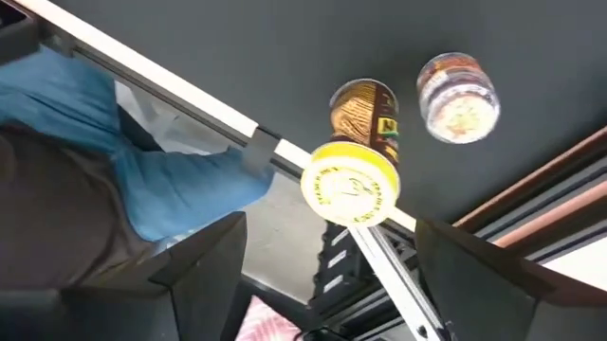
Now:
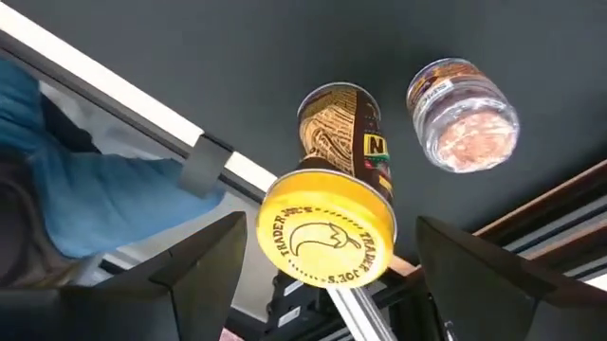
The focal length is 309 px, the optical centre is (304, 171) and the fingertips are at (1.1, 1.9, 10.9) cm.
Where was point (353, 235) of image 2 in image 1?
[367, 185]
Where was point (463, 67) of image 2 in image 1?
[458, 60]
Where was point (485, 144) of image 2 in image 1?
[471, 120]
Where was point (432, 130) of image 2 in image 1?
[431, 110]
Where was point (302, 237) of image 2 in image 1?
[333, 189]
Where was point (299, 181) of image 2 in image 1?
[330, 149]
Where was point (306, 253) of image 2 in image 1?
[336, 201]
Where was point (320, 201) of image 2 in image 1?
[344, 162]
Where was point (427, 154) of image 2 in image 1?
[428, 130]
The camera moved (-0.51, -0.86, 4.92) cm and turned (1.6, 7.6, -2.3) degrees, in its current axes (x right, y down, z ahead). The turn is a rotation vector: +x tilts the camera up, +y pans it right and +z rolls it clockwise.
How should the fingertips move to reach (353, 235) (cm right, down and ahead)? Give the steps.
Same point in image 1: (367, 185)
Lens distortion: small
Corrected for the turn = (367, 185) rotated by (-1.6, -7.6, 2.3) degrees = (325, 195)
Parallax in y = 195 − 235 = -40 px
Pixels from centre = 195 − 171 = 24 px
Depth = (focal length × move down − pixels from centre × move ahead) / parallax = (309 × (-0.86) − 24 × 4.92) / (-40) = (-265.74 − 118.08) / (-40) = -383.82 / (-40) = 9.6 cm
Right of the camera = (x − centre x) × depth / focal length = (353 − 304) × 9.6 / 309 = 1.5 cm
Down from the camera = (y − centre y) × depth / focal length = (235 − 171) × 9.6 / 309 = 2.0 cm
From the fingertips = (right, down, depth) − fingertips = (1.5, 2.0, 9.6) − (1.1, 1.9, 10.9) = (0.4, 0.1, -1.3) cm
Is that point where the fingertips would close? yes
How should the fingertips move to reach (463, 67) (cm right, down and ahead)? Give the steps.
Same point in image 1: (458, 60)
Lens distortion: small
Corrected for the turn = (458, 60) rotated by (-1.6, -7.6, 2.3) degrees = (412, 80)
Parallax in x = 412 − 463 = -51 px
Pixels from centre = 412 − 304 = 108 px
Depth = (focal length × move right − pixels from centre × move ahead) / parallax = (309 × (-0.51) − 108 × 4.92) / (-51) = (-157.59 − 531.36) / (-51) = -688.95 / (-51) = 13.5 cm
Right of the camera = (x − centre x) × depth / focal length = (463 − 304) × 13.5 / 309 = 6.9 cm
Down from the camera = (y − centre y) × depth / focal length = (67 − 171) × 13.5 / 309 = -4.5 cm
From the fingertips = (right, down, depth) − fingertips = (6.9, -4.5, 13.5) − (1.1, 1.9, 10.9) = (5.8, -6.4, 2.6) cm
Is that point where the fingertips would close? no
